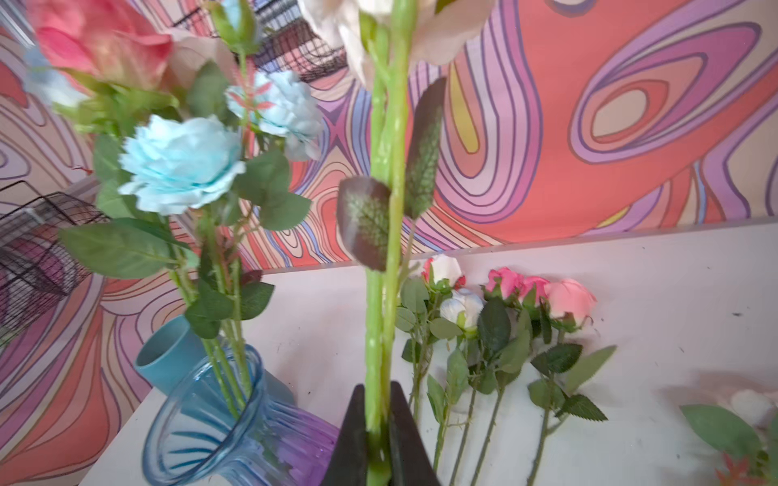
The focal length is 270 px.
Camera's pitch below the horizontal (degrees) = 34
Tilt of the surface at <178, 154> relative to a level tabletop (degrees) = 70
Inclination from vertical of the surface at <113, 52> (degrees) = 8
